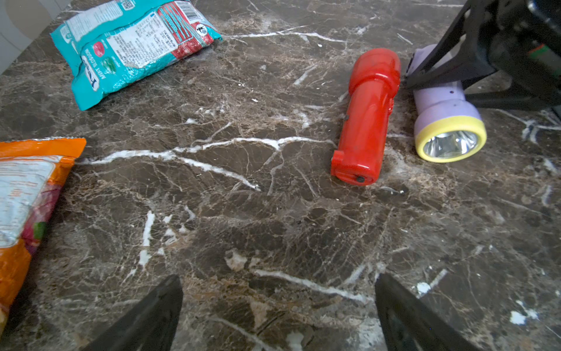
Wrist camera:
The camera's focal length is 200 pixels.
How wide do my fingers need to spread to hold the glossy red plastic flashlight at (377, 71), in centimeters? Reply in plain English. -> Approximately 3.4 cm.
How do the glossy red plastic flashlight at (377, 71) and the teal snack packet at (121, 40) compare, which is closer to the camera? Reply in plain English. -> Going with the glossy red plastic flashlight.
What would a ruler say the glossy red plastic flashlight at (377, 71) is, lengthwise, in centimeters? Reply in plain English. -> Probably 12.4 cm.
